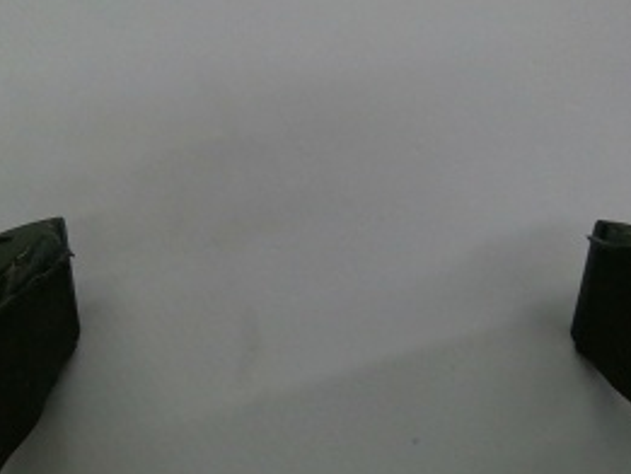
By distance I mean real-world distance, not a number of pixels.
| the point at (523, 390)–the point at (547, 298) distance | 2 centimeters. |
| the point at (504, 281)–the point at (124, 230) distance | 9 centimeters. |
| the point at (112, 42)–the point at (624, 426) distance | 16 centimeters. |
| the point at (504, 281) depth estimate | 12 centimeters. |
